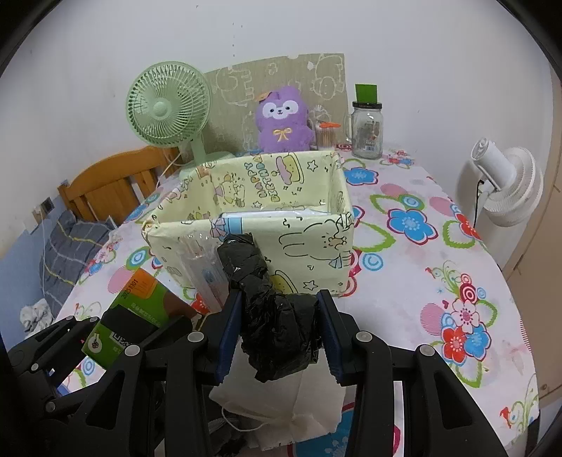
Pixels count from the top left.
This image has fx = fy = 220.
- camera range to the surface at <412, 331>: 162 millimeters.
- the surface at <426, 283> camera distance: 196 millimeters.
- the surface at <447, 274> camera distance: 197 millimeters.
